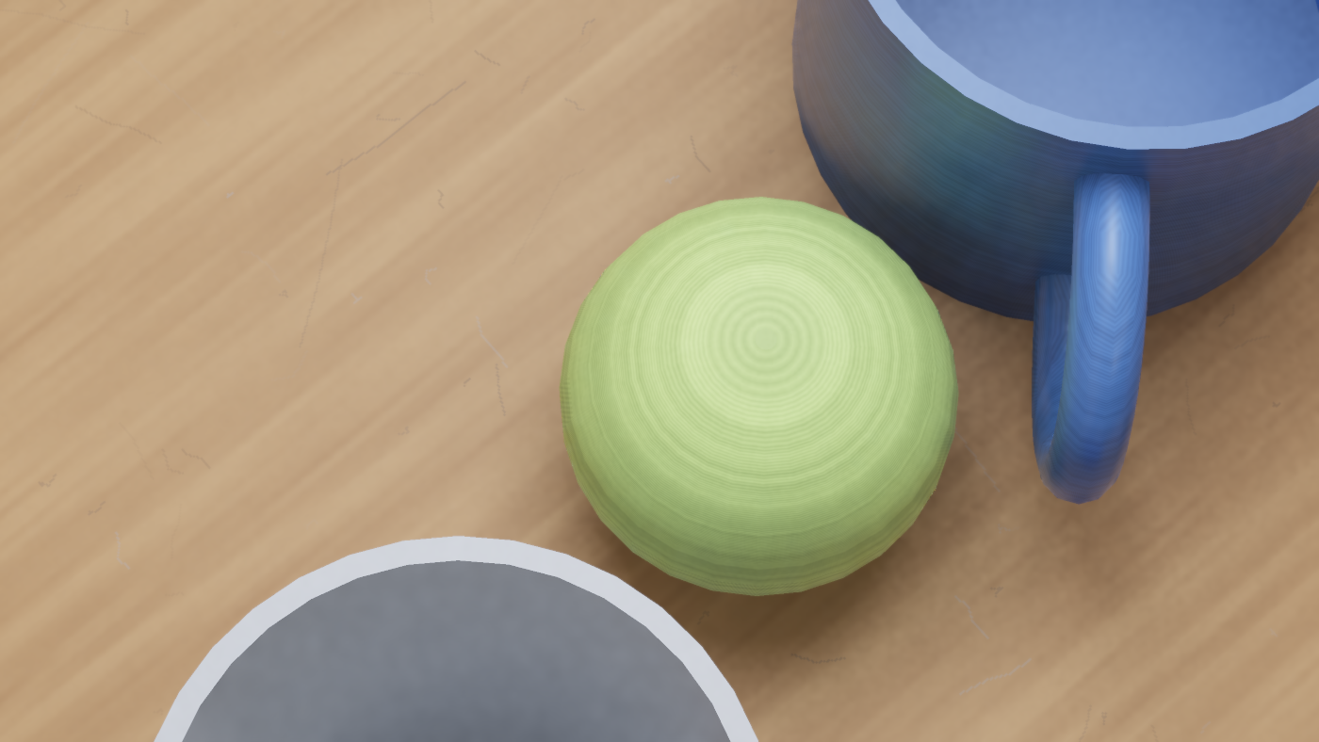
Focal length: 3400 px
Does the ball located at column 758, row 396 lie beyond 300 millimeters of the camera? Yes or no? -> yes
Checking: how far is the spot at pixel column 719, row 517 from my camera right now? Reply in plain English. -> 445 millimeters or so.
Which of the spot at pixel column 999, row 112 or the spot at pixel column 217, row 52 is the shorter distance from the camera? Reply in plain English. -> Going with the spot at pixel column 999, row 112.
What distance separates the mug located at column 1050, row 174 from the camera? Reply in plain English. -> The depth is 440 millimeters.
